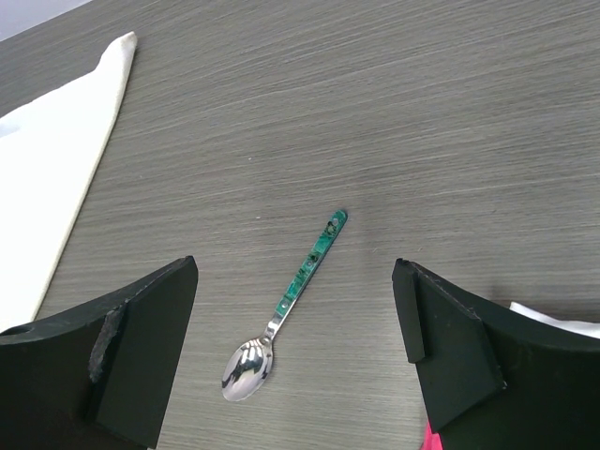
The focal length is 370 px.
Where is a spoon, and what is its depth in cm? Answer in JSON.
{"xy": [248, 366], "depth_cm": 34.5}
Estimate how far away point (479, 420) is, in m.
0.082
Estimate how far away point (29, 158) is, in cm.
53.4
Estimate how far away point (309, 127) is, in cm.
36.5
